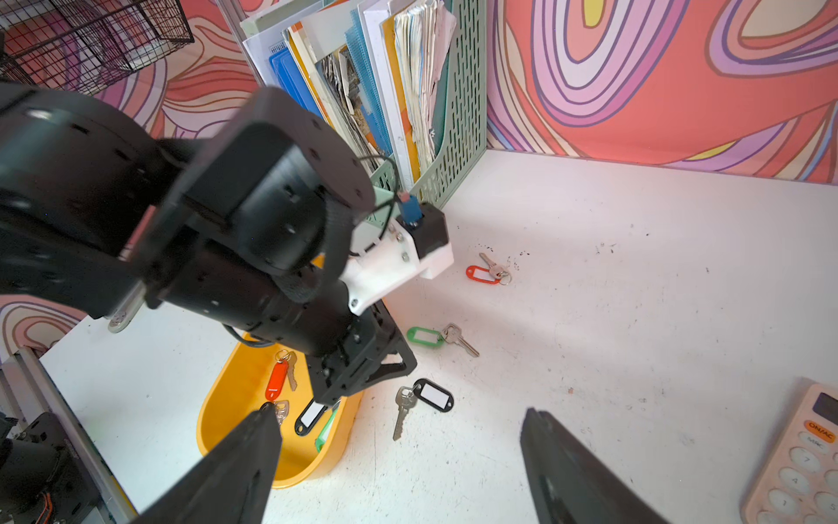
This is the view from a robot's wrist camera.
### Panning which way, right or left, would carry the shallow yellow plastic storage box seen at [237, 394] out of view before it ever reaches the centre?
right

### Is it false that the red-tagged key seen at [280, 368] sits right of the photo's centre?
yes

### In the camera image, which side of the red-tagged key seen at [280, 368], right or left, is the one farther from the gripper?
left

